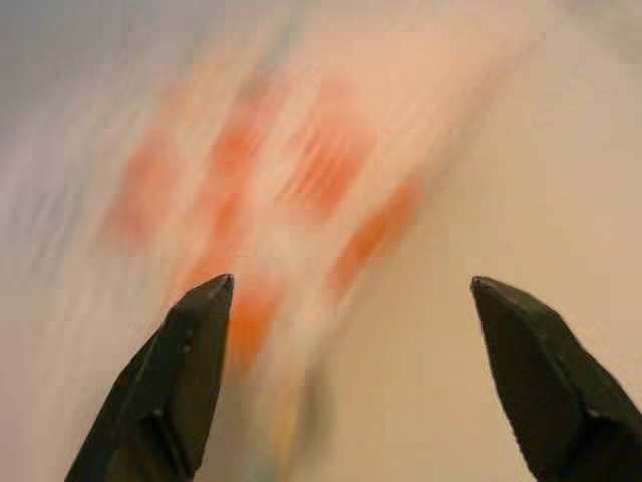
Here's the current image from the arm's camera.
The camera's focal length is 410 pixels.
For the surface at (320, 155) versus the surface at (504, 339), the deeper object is the surface at (320, 155).
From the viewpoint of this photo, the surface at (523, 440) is nine centimetres away.
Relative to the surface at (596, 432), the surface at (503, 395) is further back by three centimetres.
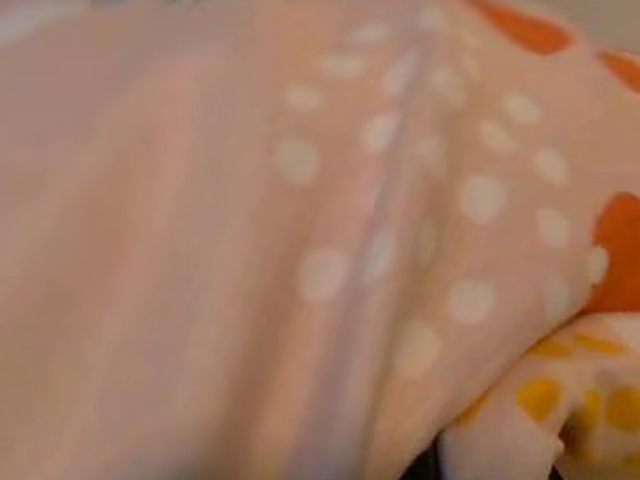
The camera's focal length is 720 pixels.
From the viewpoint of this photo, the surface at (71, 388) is eight centimetres away.
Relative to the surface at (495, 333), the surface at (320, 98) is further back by two centimetres.
